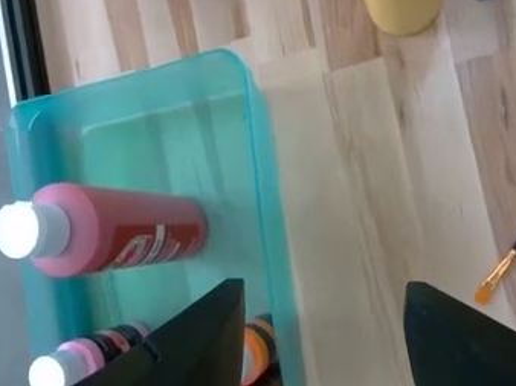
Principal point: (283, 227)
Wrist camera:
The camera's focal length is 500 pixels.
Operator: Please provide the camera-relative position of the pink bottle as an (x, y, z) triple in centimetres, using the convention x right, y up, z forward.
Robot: (-9.9, -0.1, 25.0)
